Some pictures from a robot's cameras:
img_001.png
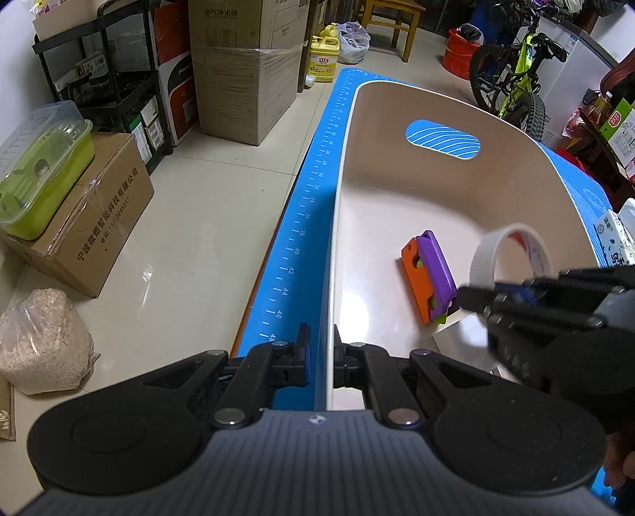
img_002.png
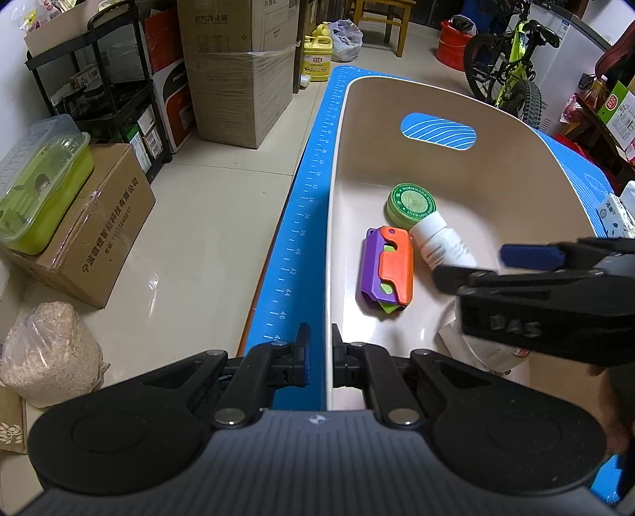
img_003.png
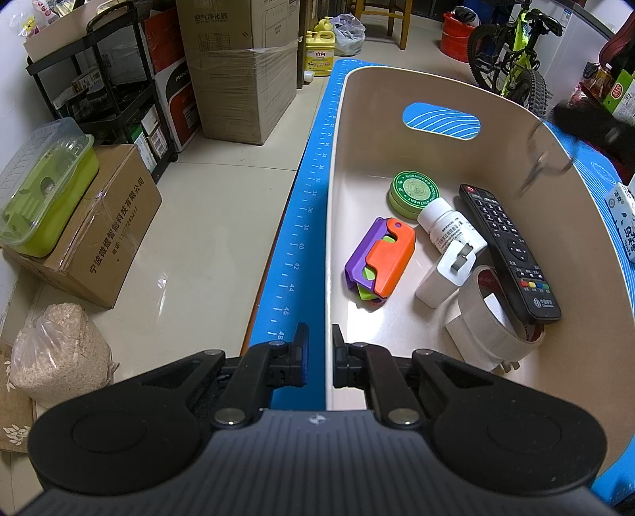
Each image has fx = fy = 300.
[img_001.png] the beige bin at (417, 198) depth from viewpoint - 303mm
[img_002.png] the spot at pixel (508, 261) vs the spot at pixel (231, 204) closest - The spot at pixel (508, 261)
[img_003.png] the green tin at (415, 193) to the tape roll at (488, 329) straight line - 141mm
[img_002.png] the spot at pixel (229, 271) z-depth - 739mm
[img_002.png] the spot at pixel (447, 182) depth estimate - 291mm
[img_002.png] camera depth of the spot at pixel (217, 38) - 612mm
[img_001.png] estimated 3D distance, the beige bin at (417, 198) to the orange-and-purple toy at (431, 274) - 115mm
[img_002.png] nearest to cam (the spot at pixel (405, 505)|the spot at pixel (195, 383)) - The spot at pixel (405, 505)
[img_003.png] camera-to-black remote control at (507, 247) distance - 211mm
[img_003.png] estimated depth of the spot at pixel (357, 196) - 276mm
